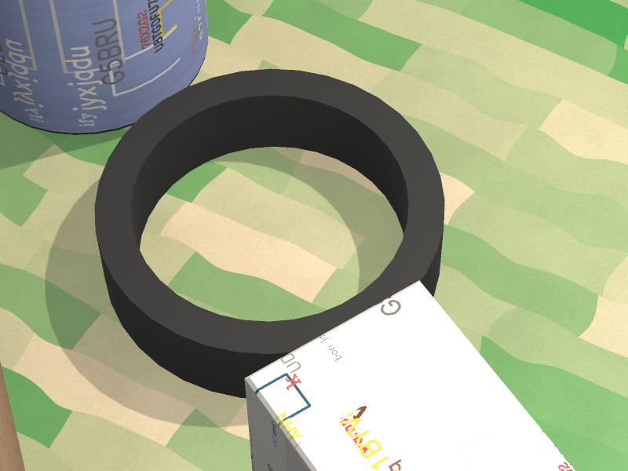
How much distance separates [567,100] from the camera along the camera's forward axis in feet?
1.722

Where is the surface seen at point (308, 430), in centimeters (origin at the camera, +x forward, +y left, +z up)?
(35.2, 0.1, -3.9)

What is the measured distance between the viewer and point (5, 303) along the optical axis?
486 millimetres

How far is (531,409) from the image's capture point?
1.525 feet

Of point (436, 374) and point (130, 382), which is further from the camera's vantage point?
point (130, 382)

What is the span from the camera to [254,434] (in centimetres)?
37.5

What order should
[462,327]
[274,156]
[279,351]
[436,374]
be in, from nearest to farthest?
1. [436,374]
2. [279,351]
3. [462,327]
4. [274,156]

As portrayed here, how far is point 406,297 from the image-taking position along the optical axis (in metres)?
0.370

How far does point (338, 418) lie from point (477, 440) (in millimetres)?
28

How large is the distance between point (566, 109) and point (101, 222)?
14.7 centimetres

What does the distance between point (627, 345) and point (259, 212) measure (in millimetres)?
111

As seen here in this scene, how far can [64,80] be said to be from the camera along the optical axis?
493mm

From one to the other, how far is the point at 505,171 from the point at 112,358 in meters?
0.128

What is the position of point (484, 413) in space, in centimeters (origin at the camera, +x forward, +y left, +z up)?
(35.3, -3.5, -3.6)

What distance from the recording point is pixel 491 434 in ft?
1.150

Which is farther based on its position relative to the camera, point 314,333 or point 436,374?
point 314,333

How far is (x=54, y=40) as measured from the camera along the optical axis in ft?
1.573

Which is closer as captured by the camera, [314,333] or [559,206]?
[314,333]

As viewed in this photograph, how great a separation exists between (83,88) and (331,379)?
0.171m

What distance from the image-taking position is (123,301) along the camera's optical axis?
464 millimetres

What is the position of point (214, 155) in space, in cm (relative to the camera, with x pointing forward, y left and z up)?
(51.3, 2.9, 2.3)

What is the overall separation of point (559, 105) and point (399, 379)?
18.8cm

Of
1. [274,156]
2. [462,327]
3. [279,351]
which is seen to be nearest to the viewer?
[279,351]
